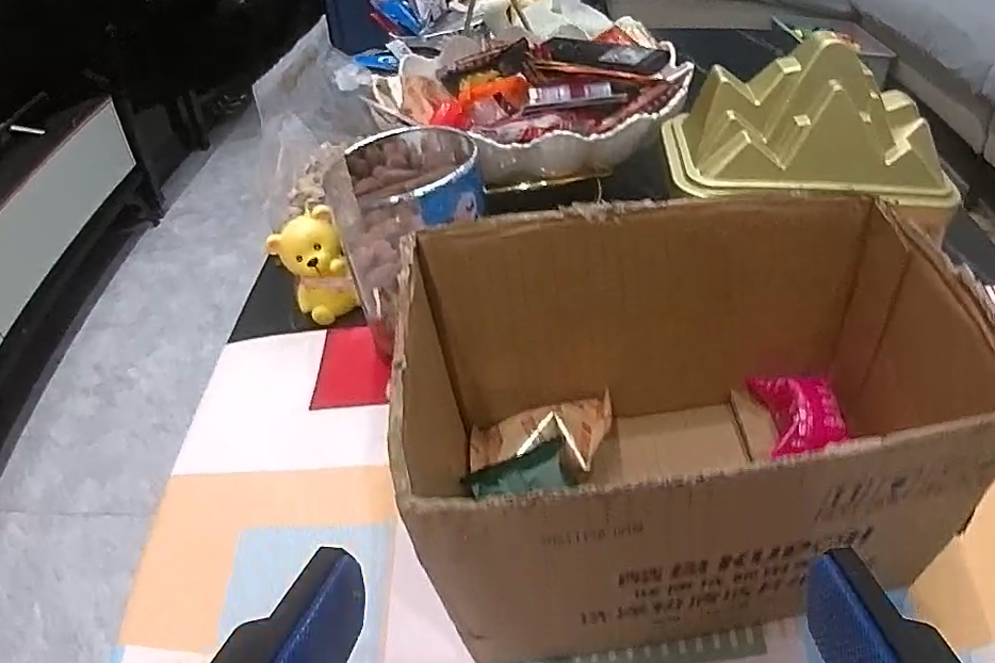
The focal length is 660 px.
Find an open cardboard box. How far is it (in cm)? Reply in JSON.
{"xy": [698, 573], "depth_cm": 24.1}
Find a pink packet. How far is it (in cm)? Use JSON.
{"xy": [794, 414], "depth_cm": 34.5}
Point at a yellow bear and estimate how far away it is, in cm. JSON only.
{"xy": [316, 275], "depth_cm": 46.1}
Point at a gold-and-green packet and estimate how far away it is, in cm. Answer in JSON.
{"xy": [545, 455], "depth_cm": 31.7}
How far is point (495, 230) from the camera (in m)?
0.289
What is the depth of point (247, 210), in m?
1.467
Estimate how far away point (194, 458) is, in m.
0.395
